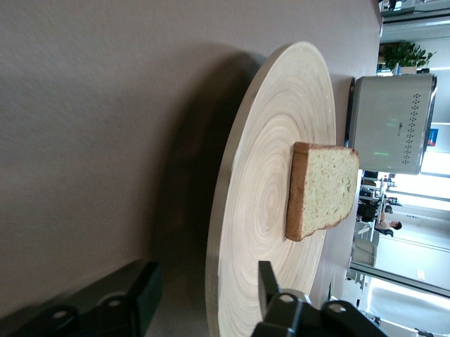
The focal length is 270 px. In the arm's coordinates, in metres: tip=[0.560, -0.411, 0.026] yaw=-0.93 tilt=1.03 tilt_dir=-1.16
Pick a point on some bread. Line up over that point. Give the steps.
Bread: at (324, 171)
Going straight down, the gripper lands at: (174, 260)
Error right in the image: about 0.193 m
Error up in the image: about 0.018 m
Image right, in the arm's axes = (cos(yaw), sin(yaw)) = (cos(-0.93), sin(-0.93)) = (0.598, -0.802)
Image up, in the arm's axes = (-sin(yaw), cos(yaw)) = (0.802, 0.598)
Move = error right * image right + error up * image up = 0.193 * (0.598, -0.802) + 0.018 * (0.802, 0.598) = (0.130, -0.144) m
New position = tip + move = (0.560, -0.411) + (0.130, -0.144) = (0.690, -0.555) m
Distance to move = sqrt(0.130^2 + (-0.144)^2) = 0.194 m
Already lined up (within 0.02 m)? 0.194 >= 0.02, so no
